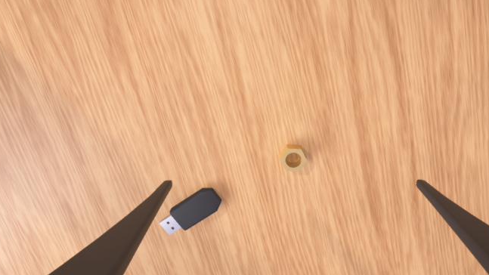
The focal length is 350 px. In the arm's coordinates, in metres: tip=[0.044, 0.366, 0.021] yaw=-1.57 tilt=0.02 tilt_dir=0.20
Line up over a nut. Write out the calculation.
Nut: at (295, 165)
Spot straight below the gripper: (286, 122)
Error right in the picture ≈ 0.007 m
Error up in the picture ≈ -0.029 m
Picture right, in the arm's axes = (cos(yaw), sin(yaw)) = (cos(-1.57), sin(-1.57)) = (0.001, -1.000)
Picture up, in the arm's axes = (-sin(yaw), cos(yaw)) = (1.000, 0.001)
Move = error right * picture right + error up * picture up = 0.007 * (0.001, -1.000) + (-0.029) * (1.000, 0.001) = (-0.029, -0.007) m
Target = tip + move = (0.044, 0.366) + (-0.029, -0.007) = (0.015, 0.359) m
Distance to move = sqrt((-0.029)^2 + (-0.007)^2) = 0.030 m
Lined up to begin with (within 0.02 m)? 0.030 >= 0.02, so no
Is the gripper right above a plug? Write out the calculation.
Plug: at (191, 210)
Spot straight below the gripper: (286, 122)
Error right in the picture ≈ -0.066 m
Error up in the picture ≈ -0.061 m
Picture right, in the arm's axes = (cos(yaw), sin(yaw)) = (cos(-1.57), sin(-1.57)) = (0.001, -1.000)
Picture up, in the arm's axes = (-sin(yaw), cos(yaw)) = (1.000, 0.001)
Move = error right * picture right + error up * picture up = -0.066 * (0.001, -1.000) + (-0.061) * (1.000, 0.001) = (-0.061, 0.066) m
Target = tip + move = (0.044, 0.366) + (-0.061, 0.066) = (-0.017, 0.432) m
Distance to move = sqrt((-0.061)^2 + 0.066^2) = 0.090 m
Lined up (within 0.02 m)? 0.090 >= 0.02, so no
